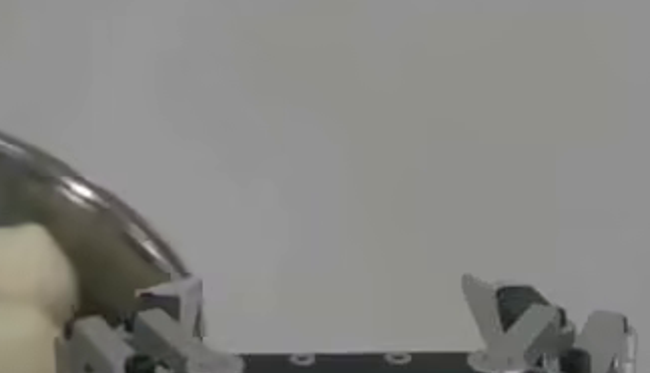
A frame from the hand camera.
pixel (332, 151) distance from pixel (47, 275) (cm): 27
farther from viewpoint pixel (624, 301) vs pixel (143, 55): pixel (143, 55)
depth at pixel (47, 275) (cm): 37
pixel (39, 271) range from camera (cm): 36
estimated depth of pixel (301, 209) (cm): 58
